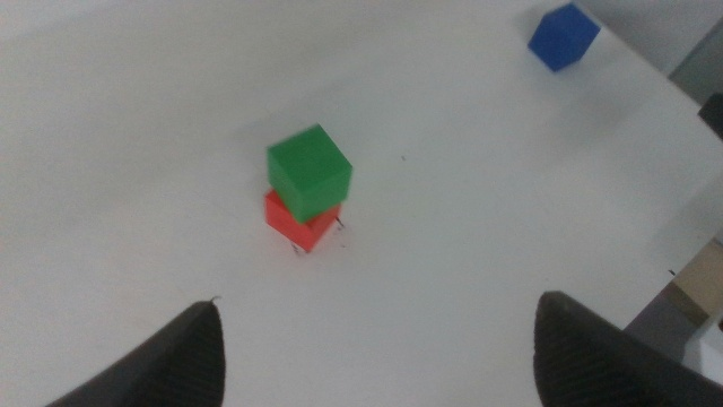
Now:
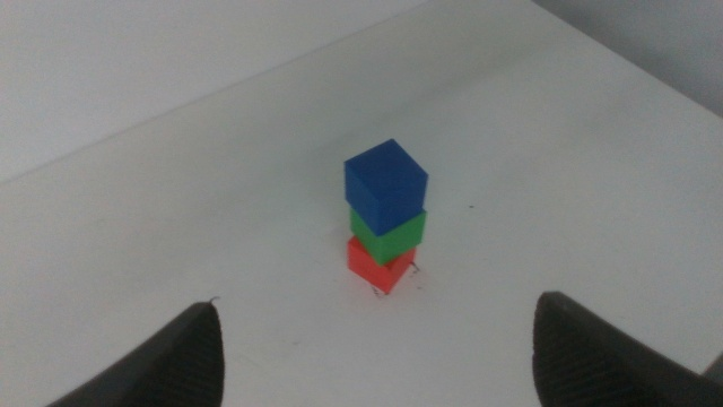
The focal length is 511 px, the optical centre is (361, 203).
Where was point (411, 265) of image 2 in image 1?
[336, 220]
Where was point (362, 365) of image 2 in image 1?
[277, 329]
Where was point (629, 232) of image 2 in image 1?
[559, 191]
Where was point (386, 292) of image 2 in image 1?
[308, 250]
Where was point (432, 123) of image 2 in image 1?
[366, 64]
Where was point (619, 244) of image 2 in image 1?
[548, 204]
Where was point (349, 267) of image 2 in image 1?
[267, 221]
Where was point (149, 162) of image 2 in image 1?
[35, 90]
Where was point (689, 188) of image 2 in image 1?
[620, 148]
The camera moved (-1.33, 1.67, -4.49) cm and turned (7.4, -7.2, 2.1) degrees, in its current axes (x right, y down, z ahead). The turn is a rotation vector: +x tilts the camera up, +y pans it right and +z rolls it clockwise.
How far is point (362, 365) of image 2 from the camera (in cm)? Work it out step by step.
Same point in image 1: (277, 329)
Lens distortion: small
Without the rotation = (277, 329) rotated by (-7.4, 7.2, -2.1) degrees = (346, 402)
Parallax in y = 402 − 365 = 37 px
Pixels from centre = 402 − 203 = 199 px
Depth = (focal length × move down − pixels from centre × move ahead) ÷ parallax = (511 × 1.67 − 199 × (-4.49)) ÷ 37 = (853.37 − (-893.51)) ÷ 37 = 1746.88 ÷ 37 = 47.2 cm
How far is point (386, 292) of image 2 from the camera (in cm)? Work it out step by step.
Same point in image 1: (308, 250)
Lens distortion: small
Without the rotation = (308, 250) rotated by (-7.4, 7.2, -2.1) degrees = (375, 318)
Parallax in y = 318 − 292 = 26 px
Pixels from centre = 318 − 203 = 115 px
Depth = (focal length × move down − pixels from centre × move ahead) ÷ parallax = (511 × 1.67 − 115 × (-4.49)) ÷ 26 = (853.37 − (-516.35)) ÷ 26 = 1369.72 ÷ 26 = 52.7 cm
